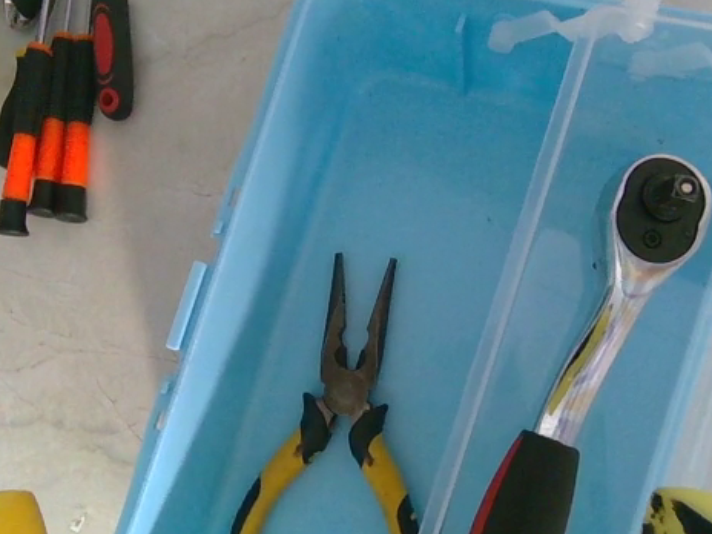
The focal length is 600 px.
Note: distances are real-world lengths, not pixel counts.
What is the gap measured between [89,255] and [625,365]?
243mm

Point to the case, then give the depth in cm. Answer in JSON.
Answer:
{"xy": [309, 109], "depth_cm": 23.7}

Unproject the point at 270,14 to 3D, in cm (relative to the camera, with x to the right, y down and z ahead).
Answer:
(-4.1, -12.2, 29.5)

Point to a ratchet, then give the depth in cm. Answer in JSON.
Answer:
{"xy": [600, 370], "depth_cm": 16.6}

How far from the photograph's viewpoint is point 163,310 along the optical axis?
28.2 cm

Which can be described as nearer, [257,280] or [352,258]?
[257,280]

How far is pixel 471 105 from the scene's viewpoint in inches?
10.51

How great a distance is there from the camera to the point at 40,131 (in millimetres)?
292

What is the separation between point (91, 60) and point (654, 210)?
0.868 feet

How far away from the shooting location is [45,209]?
285 millimetres

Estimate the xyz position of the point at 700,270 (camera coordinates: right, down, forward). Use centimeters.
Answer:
(9.8, 0.1, 17.4)

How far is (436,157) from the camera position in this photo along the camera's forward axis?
26.6 cm

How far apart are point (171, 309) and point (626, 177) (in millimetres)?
202

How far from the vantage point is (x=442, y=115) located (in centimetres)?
26.9

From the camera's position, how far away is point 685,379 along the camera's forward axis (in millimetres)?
171

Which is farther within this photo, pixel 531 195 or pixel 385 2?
pixel 385 2

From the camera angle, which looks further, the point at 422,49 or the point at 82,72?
the point at 82,72

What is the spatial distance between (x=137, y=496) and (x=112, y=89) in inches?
7.42

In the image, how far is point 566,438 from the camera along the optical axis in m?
0.166
